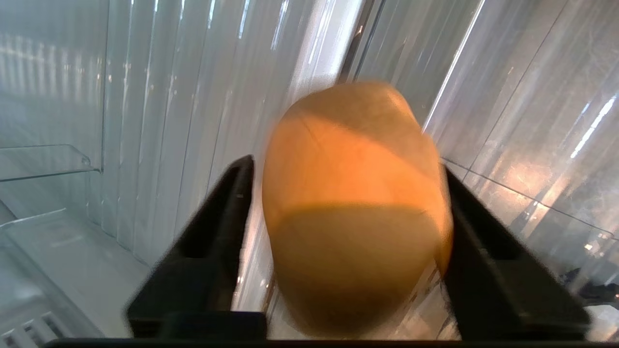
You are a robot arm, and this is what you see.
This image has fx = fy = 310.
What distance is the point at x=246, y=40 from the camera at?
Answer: About 8.0 inches
